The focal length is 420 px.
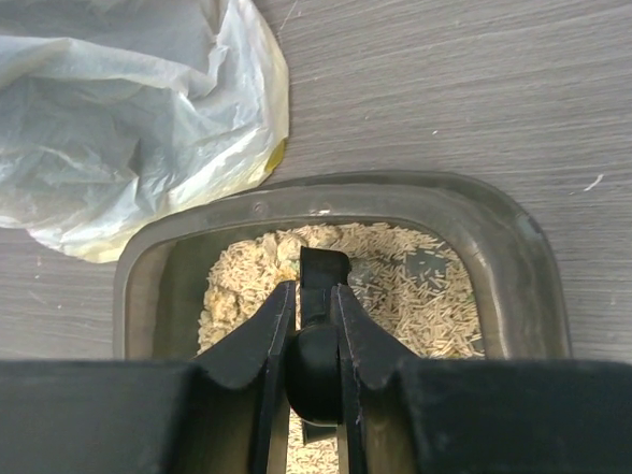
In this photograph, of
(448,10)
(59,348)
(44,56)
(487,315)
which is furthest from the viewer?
(59,348)

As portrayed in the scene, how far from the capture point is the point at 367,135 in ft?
1.026

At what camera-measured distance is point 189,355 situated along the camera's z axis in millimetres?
316

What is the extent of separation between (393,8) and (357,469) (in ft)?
1.094

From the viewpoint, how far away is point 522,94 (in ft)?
0.878

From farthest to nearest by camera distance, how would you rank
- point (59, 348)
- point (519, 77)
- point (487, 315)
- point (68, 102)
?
point (59, 348) > point (519, 77) > point (68, 102) > point (487, 315)

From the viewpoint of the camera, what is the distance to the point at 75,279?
1.428ft

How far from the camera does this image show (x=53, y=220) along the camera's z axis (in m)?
0.344

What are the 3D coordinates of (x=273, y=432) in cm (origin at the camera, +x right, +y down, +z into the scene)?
(-0.8, 3.6, 7.6)

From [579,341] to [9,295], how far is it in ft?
1.844

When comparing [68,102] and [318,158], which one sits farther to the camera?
[318,158]

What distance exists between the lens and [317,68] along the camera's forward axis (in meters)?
0.342

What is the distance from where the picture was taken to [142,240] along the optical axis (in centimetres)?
24.8

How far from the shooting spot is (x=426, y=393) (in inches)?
1.32

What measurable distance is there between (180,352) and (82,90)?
0.613ft

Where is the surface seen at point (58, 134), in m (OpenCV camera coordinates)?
(-0.156, -0.062, 0.255)

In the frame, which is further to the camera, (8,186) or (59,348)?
(59,348)

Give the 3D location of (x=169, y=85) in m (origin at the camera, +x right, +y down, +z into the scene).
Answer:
(-0.093, -0.096, 0.268)

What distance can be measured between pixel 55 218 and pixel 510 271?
0.339m

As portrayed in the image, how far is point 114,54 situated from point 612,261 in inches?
11.97

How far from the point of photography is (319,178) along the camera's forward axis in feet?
1.037

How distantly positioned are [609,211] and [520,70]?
0.345 feet

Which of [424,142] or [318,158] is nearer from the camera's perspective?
[424,142]
